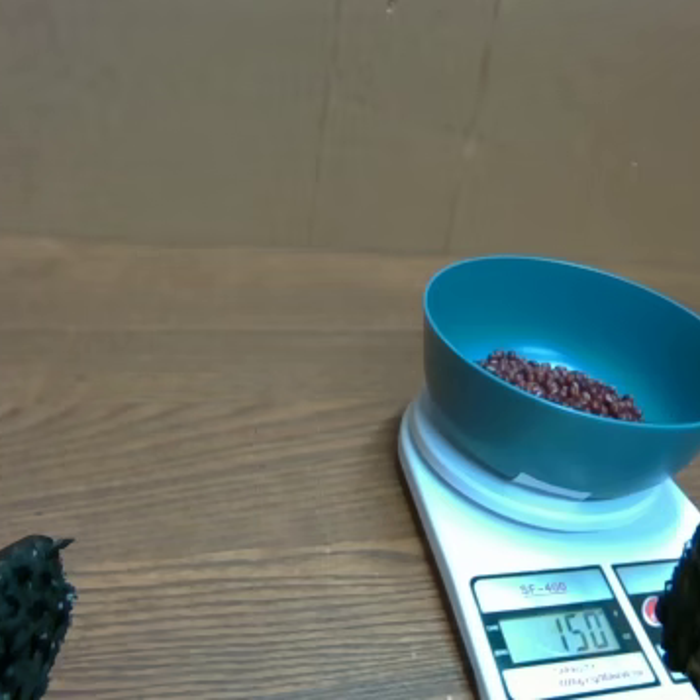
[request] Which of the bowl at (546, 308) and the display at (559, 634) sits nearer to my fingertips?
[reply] display
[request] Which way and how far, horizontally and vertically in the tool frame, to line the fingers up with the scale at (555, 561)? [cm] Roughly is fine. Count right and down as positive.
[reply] [+8, +15]
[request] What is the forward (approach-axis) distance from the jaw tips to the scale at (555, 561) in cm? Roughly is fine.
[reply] 15
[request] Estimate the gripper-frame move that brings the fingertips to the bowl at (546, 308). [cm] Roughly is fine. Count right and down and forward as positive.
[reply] [+11, +8, +31]
